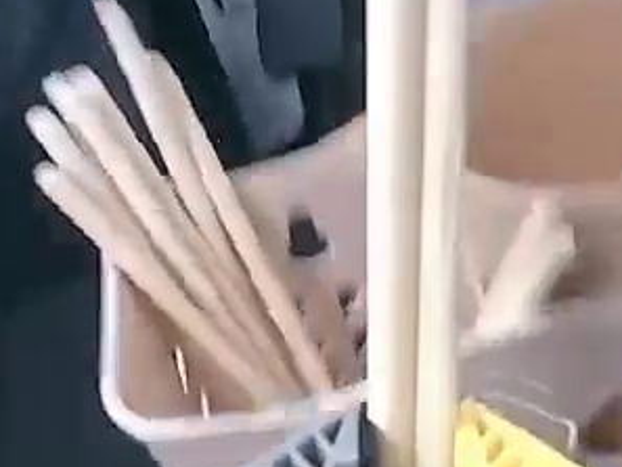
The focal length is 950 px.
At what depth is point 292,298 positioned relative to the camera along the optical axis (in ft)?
0.727

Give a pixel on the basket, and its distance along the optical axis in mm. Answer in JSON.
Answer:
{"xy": [160, 413], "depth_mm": 196}

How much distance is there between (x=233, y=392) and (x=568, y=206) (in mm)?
87

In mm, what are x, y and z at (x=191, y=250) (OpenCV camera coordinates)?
(-25, 4, 208)

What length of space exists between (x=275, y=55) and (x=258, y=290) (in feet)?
1.818

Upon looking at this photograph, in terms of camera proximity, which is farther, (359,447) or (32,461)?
(32,461)

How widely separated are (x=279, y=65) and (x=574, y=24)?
542mm

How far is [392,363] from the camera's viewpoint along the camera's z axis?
121 millimetres

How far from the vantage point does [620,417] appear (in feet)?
0.627

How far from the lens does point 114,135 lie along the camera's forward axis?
0.654ft

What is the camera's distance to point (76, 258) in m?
0.696

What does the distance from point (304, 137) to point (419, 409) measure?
68.7 centimetres

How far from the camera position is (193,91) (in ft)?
2.052

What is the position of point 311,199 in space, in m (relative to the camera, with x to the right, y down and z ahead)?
(0.000, -0.008, 0.224)

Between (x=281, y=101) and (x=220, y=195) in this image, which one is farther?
(x=281, y=101)

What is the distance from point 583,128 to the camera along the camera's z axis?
22.3 cm

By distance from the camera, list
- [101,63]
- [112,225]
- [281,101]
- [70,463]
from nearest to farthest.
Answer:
[112,225]
[70,463]
[101,63]
[281,101]

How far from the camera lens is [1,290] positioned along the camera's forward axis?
702 mm
